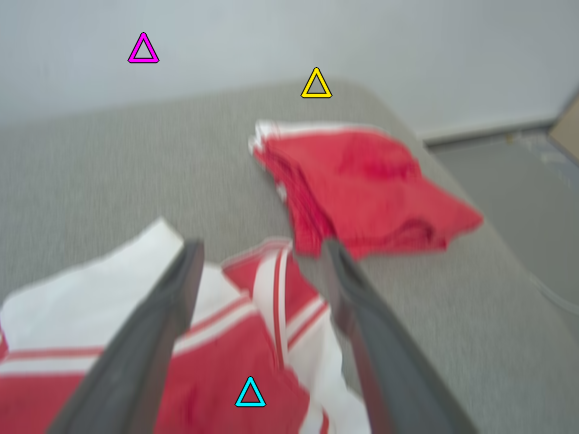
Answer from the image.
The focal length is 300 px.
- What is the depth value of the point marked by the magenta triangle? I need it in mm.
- About 457mm.
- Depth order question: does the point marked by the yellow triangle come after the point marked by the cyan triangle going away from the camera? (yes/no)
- Yes.
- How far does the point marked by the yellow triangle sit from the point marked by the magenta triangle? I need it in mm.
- About 275mm.
